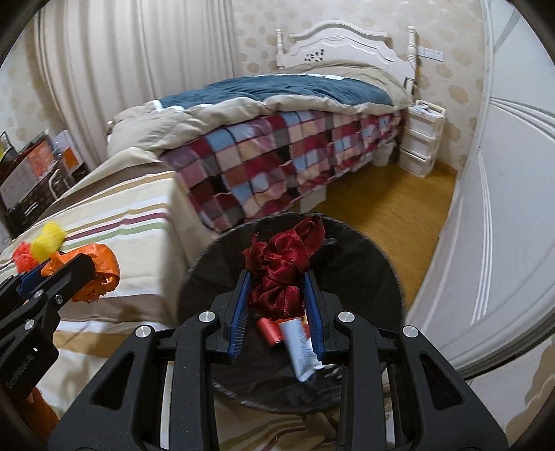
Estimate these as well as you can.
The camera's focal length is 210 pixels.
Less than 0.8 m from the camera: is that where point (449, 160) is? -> nope
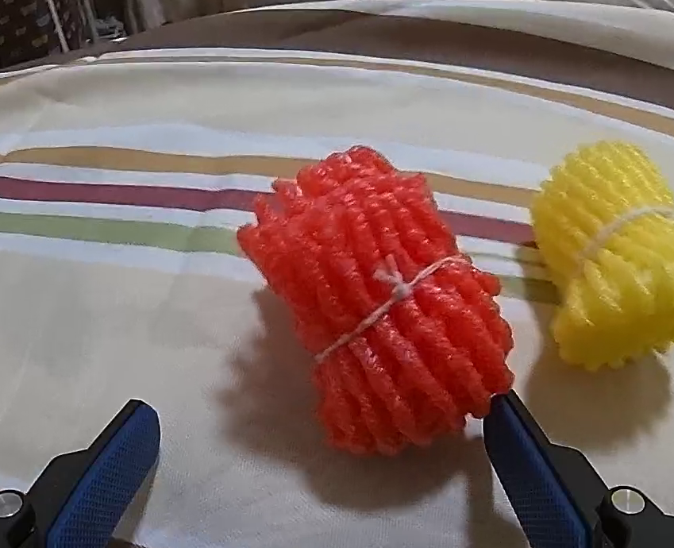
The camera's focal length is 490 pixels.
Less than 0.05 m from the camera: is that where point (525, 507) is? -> nope
